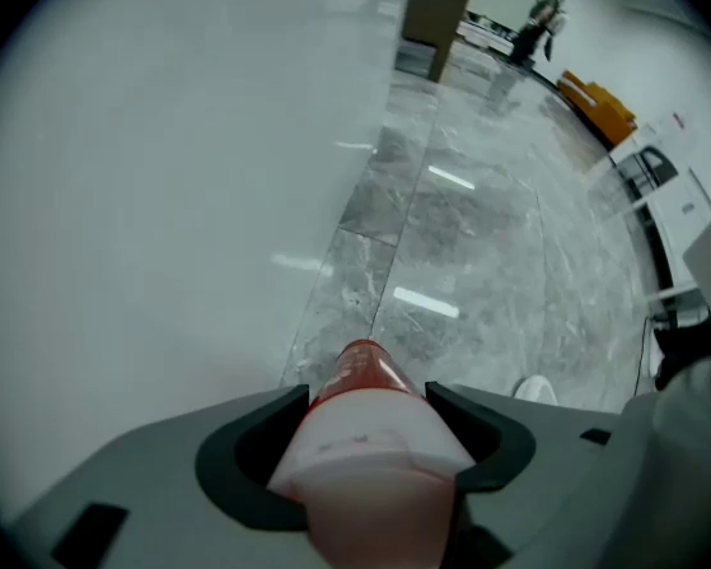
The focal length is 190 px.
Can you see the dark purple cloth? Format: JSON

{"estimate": false}

Where in the image do you see a grey marble floor, and how far from the camera (in cm)? Format: JSON

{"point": [469, 245], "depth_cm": 37.1}

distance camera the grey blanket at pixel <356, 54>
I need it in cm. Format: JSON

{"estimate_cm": null}

Check if the spot at <379, 335> is closer to camera than the spot at <388, 167>. Format: JSON

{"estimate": true}

Give me the depth of the spot at <518, 311>. I need it in cm. Format: JSON

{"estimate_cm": 33.2}

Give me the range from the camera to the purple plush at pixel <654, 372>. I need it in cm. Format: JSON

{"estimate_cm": null}

